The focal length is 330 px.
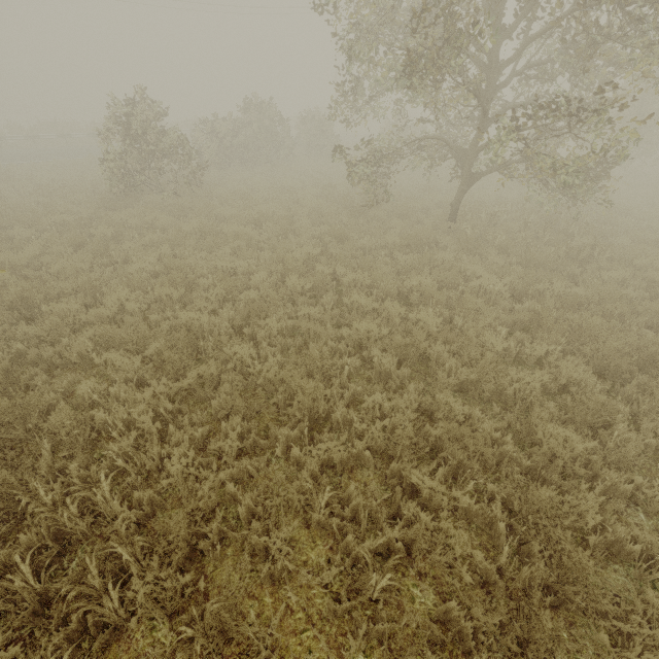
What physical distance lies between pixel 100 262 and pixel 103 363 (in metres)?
4.42

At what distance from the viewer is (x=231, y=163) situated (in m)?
18.8

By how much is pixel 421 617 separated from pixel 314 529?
1.21m

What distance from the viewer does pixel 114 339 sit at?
224 inches

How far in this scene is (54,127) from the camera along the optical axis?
27016 mm

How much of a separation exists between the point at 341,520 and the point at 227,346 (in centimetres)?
312

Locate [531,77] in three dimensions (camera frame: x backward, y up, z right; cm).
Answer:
(-884, 675, 543)

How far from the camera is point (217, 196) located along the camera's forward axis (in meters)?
13.6

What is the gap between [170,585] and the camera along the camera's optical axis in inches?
108

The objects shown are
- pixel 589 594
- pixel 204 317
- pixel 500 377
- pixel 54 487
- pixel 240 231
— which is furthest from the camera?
pixel 240 231

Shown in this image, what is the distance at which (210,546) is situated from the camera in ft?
10.5

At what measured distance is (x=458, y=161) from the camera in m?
10.1

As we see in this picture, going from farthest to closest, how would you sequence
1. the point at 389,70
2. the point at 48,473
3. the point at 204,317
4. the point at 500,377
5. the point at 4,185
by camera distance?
1. the point at 4,185
2. the point at 389,70
3. the point at 204,317
4. the point at 500,377
5. the point at 48,473

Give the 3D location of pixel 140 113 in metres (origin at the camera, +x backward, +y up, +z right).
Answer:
(-12.30, 8.06, -7.06)

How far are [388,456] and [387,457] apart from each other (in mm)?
21

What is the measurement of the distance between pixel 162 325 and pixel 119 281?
8.35 ft

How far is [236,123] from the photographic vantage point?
18453 millimetres

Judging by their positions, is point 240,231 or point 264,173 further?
point 264,173

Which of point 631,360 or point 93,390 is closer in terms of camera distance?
point 93,390

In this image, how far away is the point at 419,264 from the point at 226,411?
19.3 ft

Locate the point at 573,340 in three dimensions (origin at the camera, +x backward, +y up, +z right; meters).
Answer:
(-5.98, -0.20, 4.42)

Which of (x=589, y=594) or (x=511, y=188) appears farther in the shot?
(x=511, y=188)

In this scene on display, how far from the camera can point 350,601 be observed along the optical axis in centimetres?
278
